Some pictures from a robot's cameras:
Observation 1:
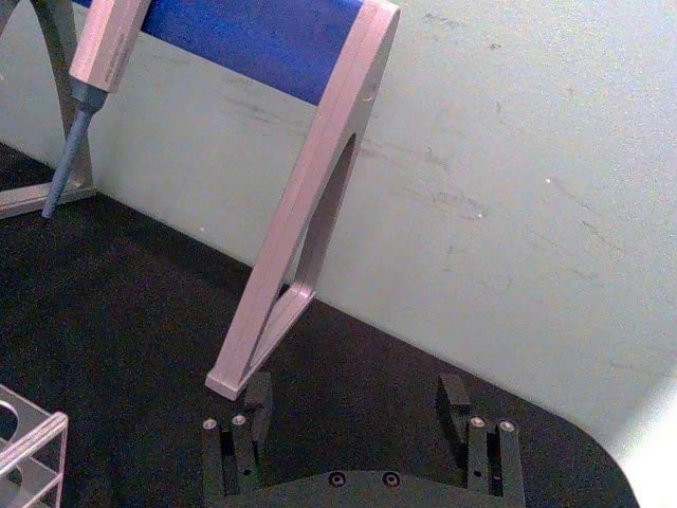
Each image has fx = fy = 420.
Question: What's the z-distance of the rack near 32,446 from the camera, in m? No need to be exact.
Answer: The scene depth at the rack near 32,446 is 0.16 m.

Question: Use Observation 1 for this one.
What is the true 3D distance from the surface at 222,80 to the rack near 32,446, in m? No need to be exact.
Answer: The Euclidean distance from the surface at 222,80 to the rack near 32,446 measures 0.35 m.

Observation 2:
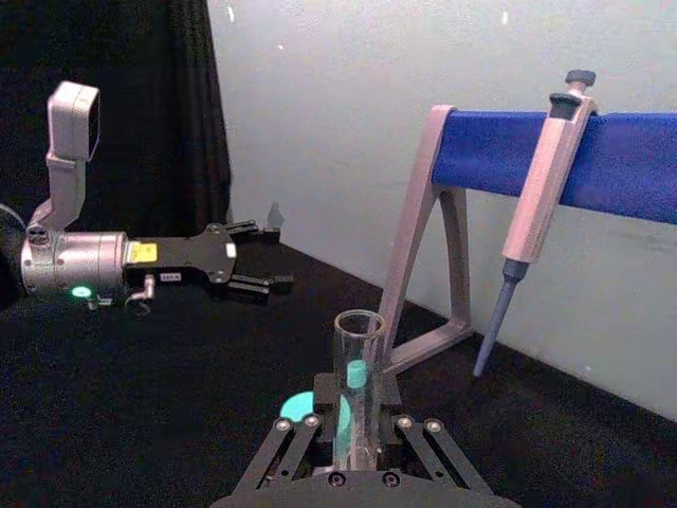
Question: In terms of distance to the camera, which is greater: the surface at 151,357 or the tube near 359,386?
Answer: Looking at the surface at 151,357 and the tube near 359,386, the one further back is the surface at 151,357.

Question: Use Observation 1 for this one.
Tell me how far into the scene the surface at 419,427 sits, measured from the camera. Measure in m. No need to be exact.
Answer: The surface at 419,427 appears at a camera distance of 0.34 m.

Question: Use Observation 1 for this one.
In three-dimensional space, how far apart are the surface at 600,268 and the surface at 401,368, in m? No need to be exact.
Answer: The distance of the surface at 600,268 from the surface at 401,368 is about 0.20 m.

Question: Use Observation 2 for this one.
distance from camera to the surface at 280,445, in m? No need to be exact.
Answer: The surface at 280,445 has a depth from the camera of 0.13 m.

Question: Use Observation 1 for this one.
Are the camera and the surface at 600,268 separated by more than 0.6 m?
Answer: No.

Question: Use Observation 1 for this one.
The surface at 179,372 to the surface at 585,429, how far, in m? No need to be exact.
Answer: From the surface at 179,372 to the surface at 585,429 it is 0.40 m.

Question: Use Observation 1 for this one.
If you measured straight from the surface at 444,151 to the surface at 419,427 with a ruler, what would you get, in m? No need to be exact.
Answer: The distance of the surface at 444,151 from the surface at 419,427 is about 0.24 m.

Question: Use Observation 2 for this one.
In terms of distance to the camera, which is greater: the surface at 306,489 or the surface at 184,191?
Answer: Given the surface at 306,489 and the surface at 184,191, the farther one from the lens is the surface at 184,191.

